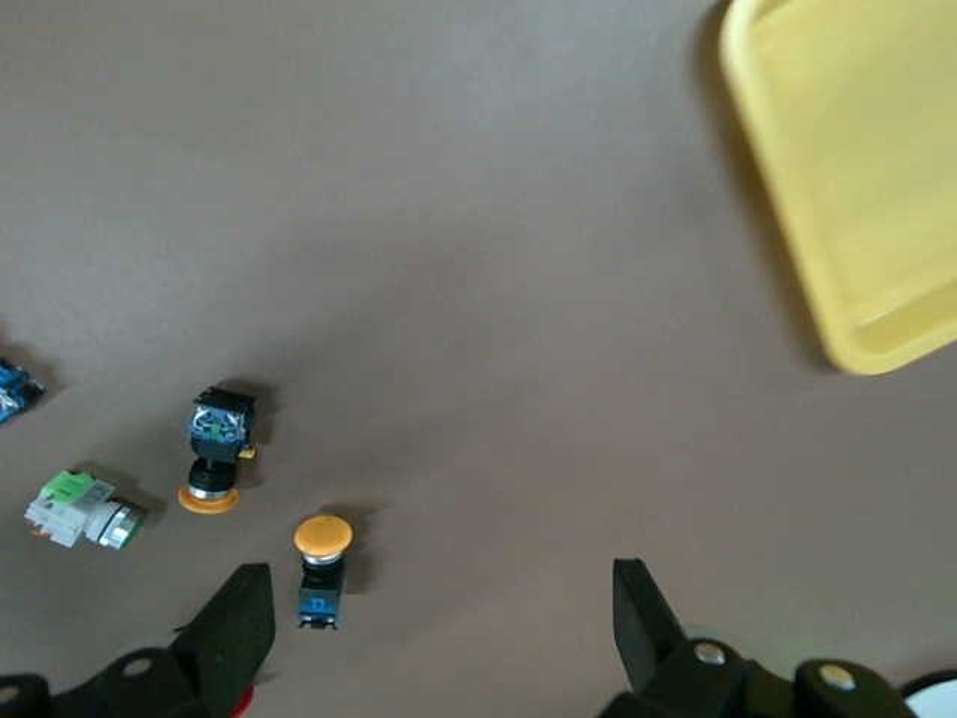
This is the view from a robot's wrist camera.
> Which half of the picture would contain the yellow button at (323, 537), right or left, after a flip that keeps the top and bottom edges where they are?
Right
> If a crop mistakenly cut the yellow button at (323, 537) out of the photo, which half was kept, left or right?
Right
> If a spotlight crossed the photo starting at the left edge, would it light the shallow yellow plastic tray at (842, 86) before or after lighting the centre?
After
